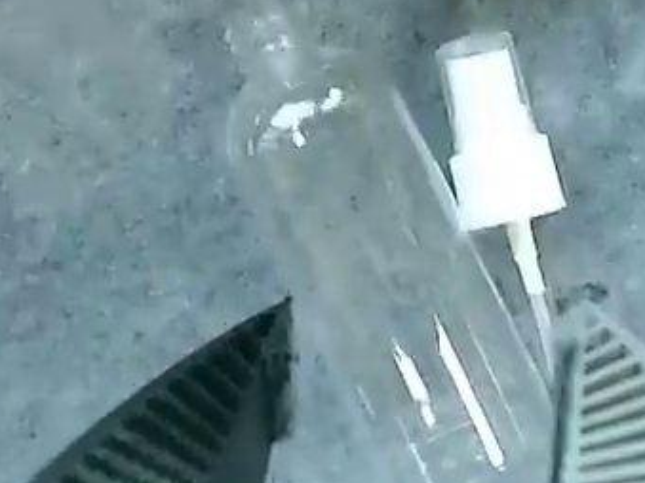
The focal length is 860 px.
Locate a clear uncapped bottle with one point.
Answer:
(366, 225)

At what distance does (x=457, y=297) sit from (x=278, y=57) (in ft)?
0.237

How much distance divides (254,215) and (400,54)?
53mm

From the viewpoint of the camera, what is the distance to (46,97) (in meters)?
0.219

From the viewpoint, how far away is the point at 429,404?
0.210m

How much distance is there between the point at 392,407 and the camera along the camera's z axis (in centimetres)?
21.2

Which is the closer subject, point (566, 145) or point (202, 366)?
point (202, 366)

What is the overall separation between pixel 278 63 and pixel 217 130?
2.2 centimetres

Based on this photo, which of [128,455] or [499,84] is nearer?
[128,455]

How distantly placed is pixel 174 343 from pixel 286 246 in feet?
0.127

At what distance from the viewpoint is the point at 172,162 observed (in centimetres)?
21.5

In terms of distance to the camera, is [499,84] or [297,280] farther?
[297,280]

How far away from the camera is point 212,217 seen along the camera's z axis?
215 mm

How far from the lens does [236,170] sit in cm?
21.3

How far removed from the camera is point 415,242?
0.206 metres

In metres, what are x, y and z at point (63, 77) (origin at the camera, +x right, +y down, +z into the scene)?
(-0.066, -0.042, 0.218)

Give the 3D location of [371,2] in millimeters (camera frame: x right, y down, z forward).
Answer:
(12, -57, 202)

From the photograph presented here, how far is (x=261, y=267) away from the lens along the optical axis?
0.214m
